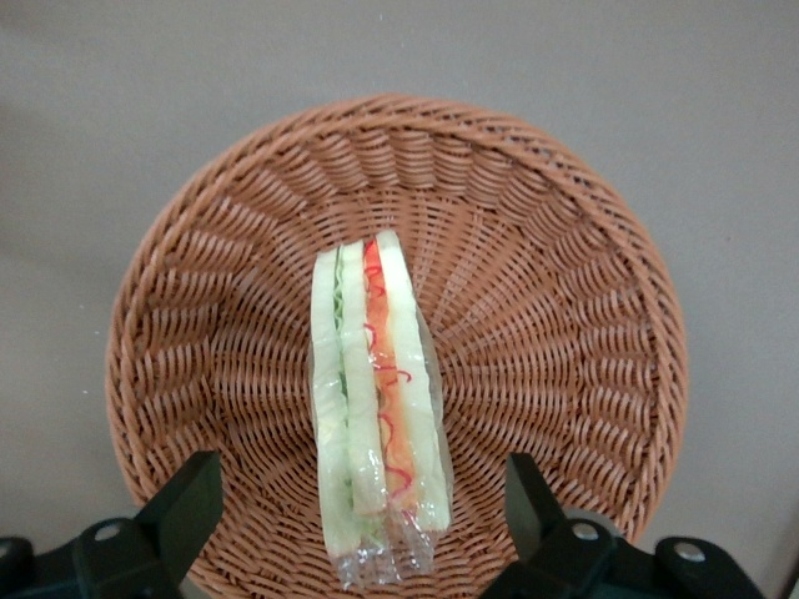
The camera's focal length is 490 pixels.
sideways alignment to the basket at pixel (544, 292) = 3.7in right
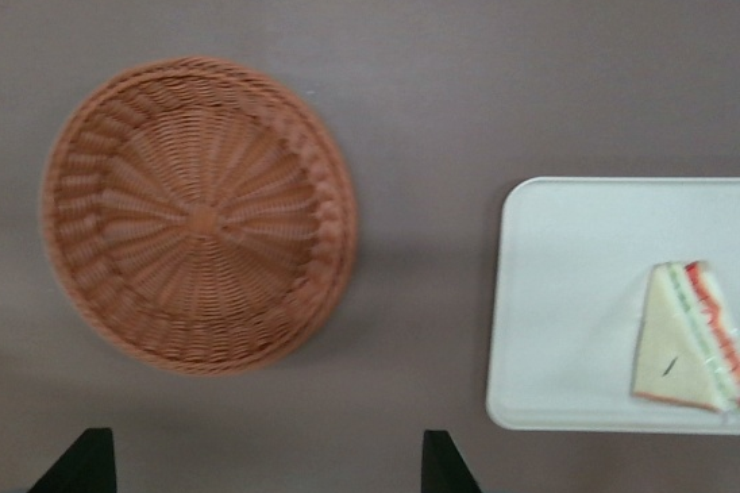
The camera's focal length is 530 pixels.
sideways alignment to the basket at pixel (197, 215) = 3.9in left
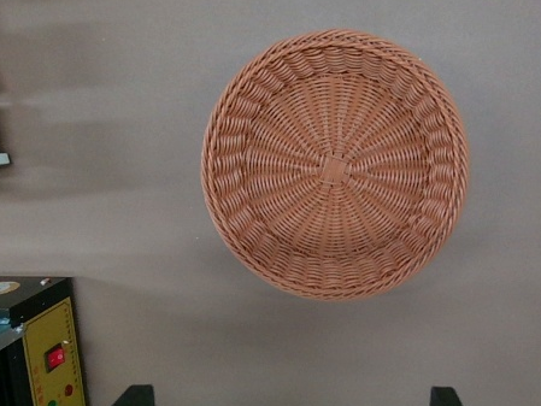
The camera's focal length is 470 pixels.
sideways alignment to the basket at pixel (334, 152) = 0.7in right
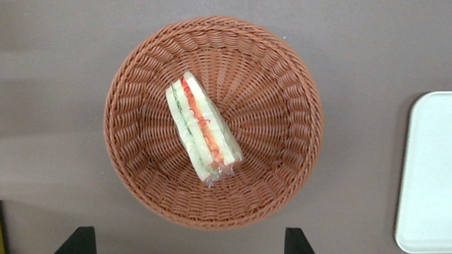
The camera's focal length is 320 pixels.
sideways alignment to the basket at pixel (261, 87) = 3.0in right
